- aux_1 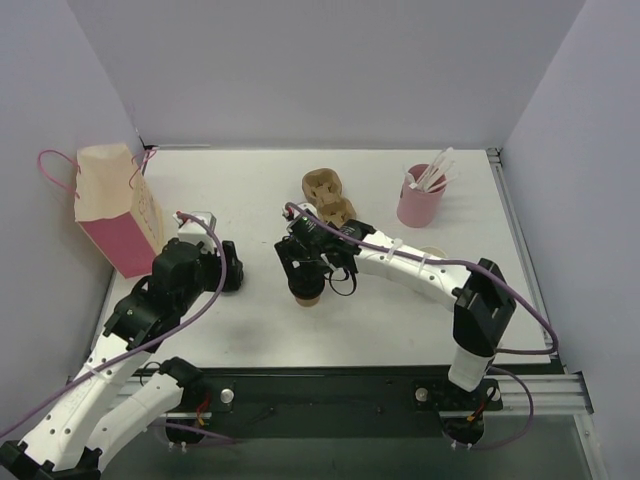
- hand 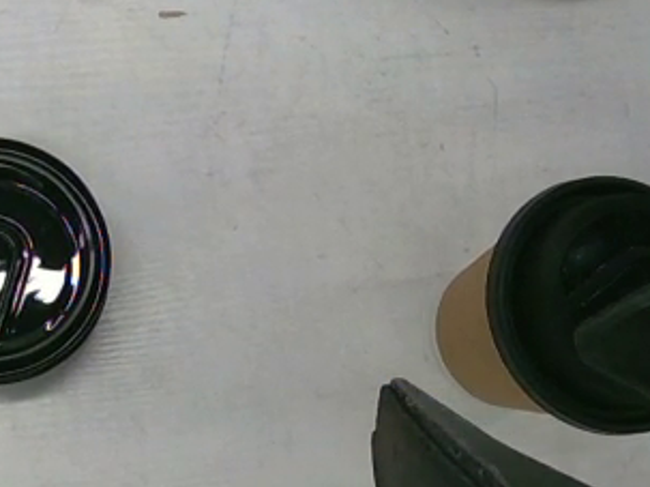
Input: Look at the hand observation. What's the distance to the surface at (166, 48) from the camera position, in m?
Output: 0.379 m
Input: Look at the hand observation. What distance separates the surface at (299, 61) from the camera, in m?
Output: 0.396 m
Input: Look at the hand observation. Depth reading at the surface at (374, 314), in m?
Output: 0.378 m
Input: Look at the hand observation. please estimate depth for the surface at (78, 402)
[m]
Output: 0.334 m
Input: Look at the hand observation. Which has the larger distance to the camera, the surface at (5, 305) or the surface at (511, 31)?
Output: the surface at (511, 31)
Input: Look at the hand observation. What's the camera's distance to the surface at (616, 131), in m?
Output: 0.433 m
